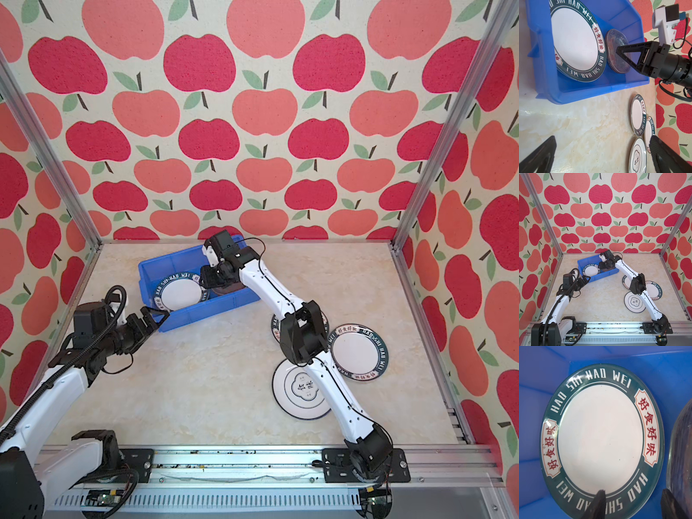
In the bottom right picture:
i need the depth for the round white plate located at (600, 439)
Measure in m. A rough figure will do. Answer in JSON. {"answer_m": 0.19}
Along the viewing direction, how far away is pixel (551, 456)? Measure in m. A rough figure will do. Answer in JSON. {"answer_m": 0.22}
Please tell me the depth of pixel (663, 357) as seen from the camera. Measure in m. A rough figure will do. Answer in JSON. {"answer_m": 0.15}
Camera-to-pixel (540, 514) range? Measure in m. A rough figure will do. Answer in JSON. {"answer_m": 0.22}
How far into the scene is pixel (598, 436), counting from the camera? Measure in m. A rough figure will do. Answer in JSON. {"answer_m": 0.19}
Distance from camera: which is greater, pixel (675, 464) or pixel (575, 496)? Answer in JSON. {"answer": "pixel (575, 496)"}
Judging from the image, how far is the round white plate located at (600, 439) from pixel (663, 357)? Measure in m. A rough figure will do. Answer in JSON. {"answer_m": 0.13}
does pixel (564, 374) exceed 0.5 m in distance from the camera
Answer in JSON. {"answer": false}
